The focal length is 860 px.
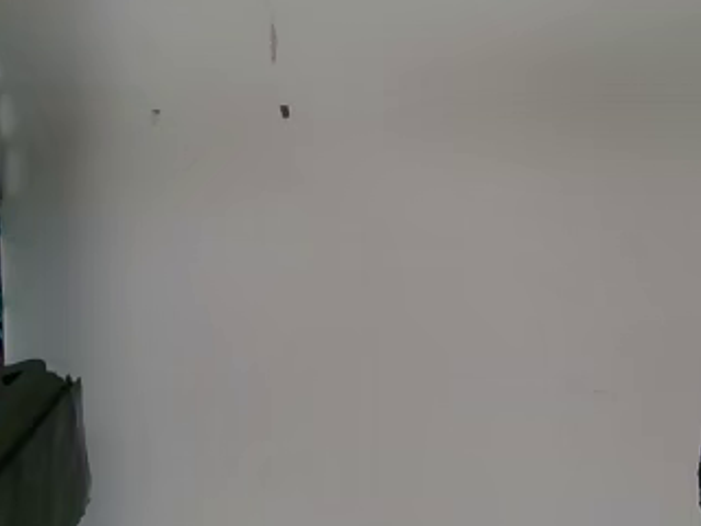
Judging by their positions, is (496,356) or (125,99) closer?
(496,356)

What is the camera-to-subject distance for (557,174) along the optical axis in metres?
0.395

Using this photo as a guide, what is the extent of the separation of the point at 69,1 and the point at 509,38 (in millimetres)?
207

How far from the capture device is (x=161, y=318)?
38.1 cm

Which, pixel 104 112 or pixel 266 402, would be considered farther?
pixel 104 112

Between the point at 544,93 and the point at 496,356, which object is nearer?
the point at 496,356

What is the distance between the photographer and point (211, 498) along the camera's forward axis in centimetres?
36.0

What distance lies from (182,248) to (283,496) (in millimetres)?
117

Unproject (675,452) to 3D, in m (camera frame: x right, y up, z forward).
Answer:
(0.144, -0.084, 0.361)

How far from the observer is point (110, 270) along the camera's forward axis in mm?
387

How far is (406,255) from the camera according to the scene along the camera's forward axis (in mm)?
386

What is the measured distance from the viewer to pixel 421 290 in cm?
38.2

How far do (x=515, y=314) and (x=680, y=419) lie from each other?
87mm

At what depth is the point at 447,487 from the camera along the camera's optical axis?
359 mm

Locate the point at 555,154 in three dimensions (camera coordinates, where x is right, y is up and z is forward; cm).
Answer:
(9.7, 5.1, 39.8)

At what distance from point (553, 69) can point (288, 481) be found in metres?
0.228

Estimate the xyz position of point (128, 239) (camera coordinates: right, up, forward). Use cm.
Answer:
(-9.6, 1.0, 39.0)

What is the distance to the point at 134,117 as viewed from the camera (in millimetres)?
405

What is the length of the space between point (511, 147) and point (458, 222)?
1.77 inches

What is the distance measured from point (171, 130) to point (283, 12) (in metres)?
0.078

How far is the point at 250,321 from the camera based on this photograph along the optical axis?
380mm
